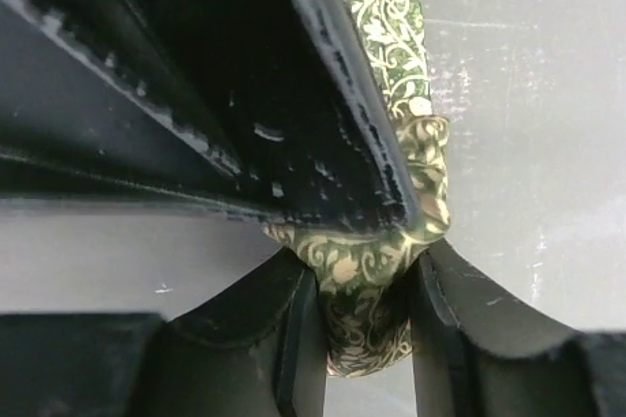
Distance, please: fingertips to the necktie @ (388, 6).
(1) 2.3 inches
(2) 1.6 inches
(1)

